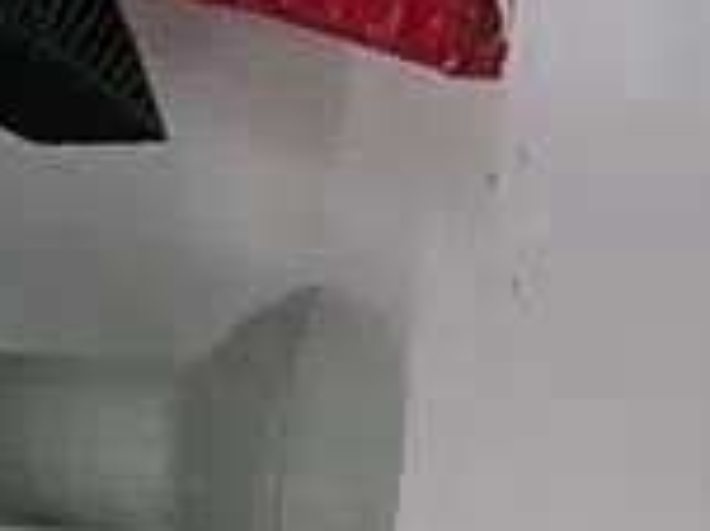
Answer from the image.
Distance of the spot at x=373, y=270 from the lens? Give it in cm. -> 26.4 cm
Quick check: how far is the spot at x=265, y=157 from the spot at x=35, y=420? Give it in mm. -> 97 mm
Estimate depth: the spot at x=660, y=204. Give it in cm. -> 30.6 cm
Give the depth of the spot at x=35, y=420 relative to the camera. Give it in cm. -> 18.1 cm
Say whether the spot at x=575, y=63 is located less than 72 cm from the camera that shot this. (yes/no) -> yes
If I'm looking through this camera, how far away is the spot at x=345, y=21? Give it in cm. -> 23.7 cm
